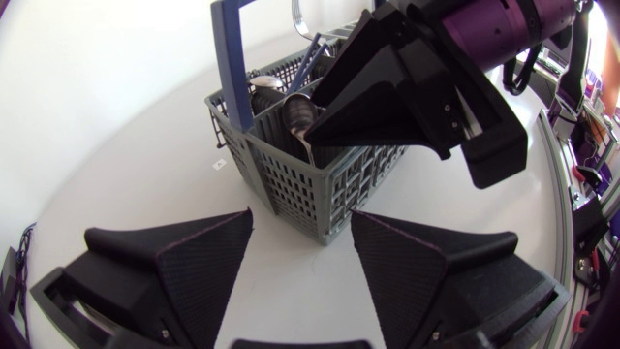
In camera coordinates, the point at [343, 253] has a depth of 195 mm.
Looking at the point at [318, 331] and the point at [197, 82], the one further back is the point at [197, 82].
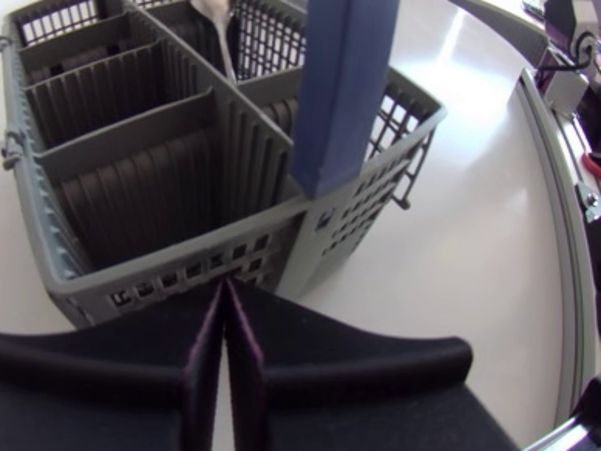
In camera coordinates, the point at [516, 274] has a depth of 241 mm.
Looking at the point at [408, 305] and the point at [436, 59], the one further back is the point at [436, 59].
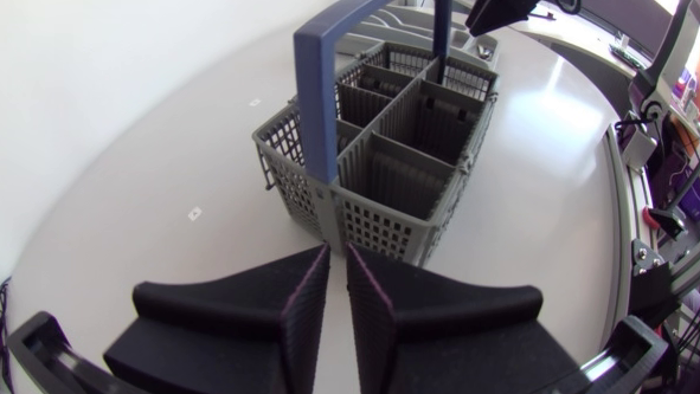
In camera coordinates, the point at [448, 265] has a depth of 246 mm.
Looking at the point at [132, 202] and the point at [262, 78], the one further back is the point at [262, 78].
